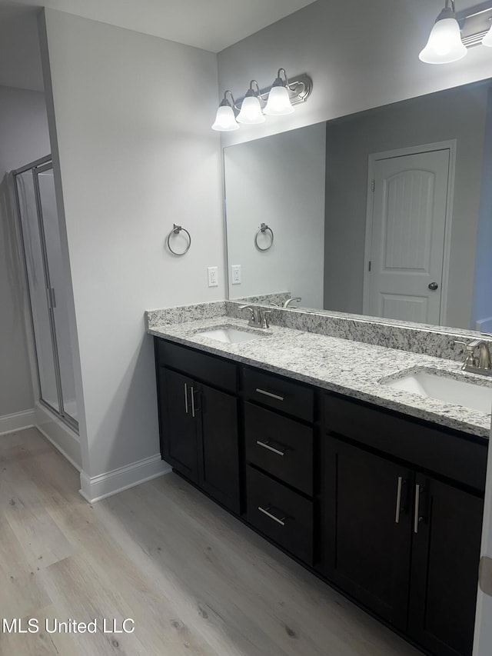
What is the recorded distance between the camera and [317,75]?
2.15 metres

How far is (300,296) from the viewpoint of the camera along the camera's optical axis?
2.51 meters

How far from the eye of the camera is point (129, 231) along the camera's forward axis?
2.44 meters

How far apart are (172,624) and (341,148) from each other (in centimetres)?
207

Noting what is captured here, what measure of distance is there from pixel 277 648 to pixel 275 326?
4.86 feet

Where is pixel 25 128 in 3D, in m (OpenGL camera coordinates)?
(-1.47, 1.33, -3.13)

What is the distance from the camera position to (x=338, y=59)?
6.72 feet

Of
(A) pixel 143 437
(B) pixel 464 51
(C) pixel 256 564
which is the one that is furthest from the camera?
(A) pixel 143 437

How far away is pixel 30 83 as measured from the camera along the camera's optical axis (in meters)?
2.96

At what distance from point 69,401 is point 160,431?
2.19ft

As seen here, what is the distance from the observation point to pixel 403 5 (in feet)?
5.77

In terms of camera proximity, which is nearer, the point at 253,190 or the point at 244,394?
the point at 244,394

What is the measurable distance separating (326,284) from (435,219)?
64 cm

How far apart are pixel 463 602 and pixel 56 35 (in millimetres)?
2641

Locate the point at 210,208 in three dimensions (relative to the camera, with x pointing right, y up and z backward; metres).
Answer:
(-0.21, 0.70, -2.74)

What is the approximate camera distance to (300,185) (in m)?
2.41

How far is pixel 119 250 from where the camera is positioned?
2418mm

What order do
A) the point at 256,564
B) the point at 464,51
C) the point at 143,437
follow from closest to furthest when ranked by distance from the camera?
the point at 464,51, the point at 256,564, the point at 143,437

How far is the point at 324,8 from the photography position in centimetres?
205

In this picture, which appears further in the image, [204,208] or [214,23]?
[204,208]

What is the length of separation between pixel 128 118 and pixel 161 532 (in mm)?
2040

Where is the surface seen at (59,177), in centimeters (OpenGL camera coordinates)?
(-88, 71, -221)

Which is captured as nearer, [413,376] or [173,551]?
[413,376]
